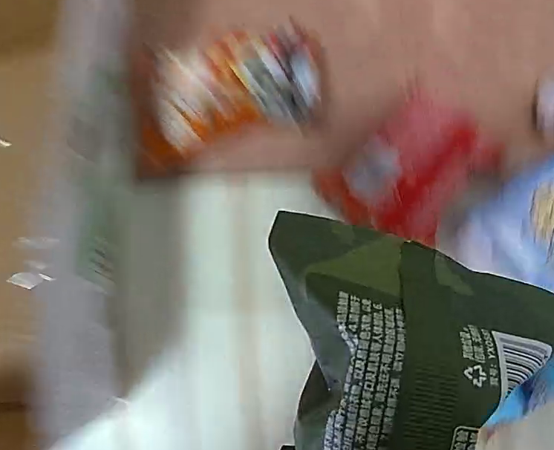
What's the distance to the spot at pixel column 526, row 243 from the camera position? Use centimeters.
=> 28.8 cm.
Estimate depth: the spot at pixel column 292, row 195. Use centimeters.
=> Depth: 31.0 cm.
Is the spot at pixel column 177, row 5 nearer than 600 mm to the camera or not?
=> yes
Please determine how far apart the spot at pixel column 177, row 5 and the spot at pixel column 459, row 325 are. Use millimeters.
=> My estimate is 340 mm.
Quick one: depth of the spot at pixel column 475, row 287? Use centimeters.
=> It's roughly 10.4 cm from the lens.
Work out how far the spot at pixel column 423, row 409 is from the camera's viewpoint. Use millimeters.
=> About 84 mm from the camera.
